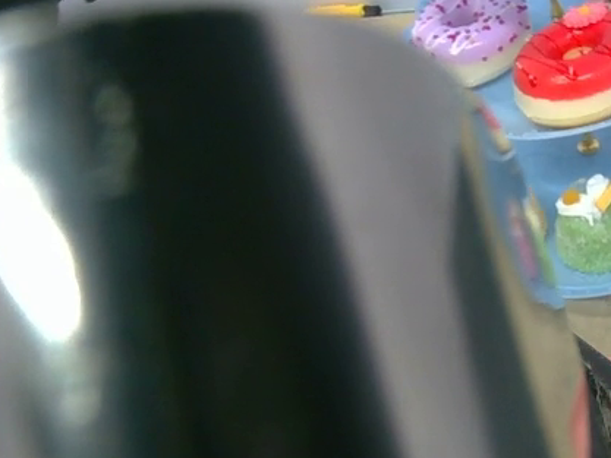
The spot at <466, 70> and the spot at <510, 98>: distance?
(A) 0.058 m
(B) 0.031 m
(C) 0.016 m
(B) 0.031 m
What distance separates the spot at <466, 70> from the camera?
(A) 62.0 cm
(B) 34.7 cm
(B) 34.7 cm
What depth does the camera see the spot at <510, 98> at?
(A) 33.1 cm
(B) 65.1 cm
(A) 33.1 cm
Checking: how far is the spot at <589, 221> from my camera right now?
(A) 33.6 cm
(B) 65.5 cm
(A) 33.6 cm
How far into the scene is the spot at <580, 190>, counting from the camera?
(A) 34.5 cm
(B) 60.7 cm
(A) 34.5 cm
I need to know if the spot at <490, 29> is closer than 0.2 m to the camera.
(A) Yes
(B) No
(B) No
